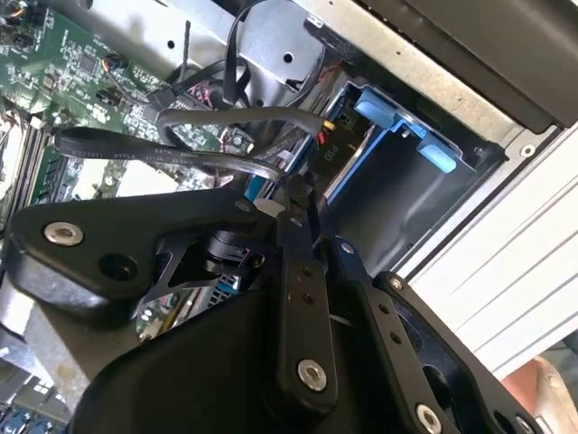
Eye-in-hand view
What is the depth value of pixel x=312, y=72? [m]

0.191 meters.

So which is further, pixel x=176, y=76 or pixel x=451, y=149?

Pixel x=176, y=76.

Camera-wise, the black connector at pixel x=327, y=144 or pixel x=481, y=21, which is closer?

Pixel x=481, y=21.

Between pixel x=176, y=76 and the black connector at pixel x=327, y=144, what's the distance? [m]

0.193 meters.

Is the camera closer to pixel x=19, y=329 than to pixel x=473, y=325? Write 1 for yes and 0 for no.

1

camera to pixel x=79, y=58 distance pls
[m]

0.279 meters.

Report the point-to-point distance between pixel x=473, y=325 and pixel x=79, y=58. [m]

0.451 meters.

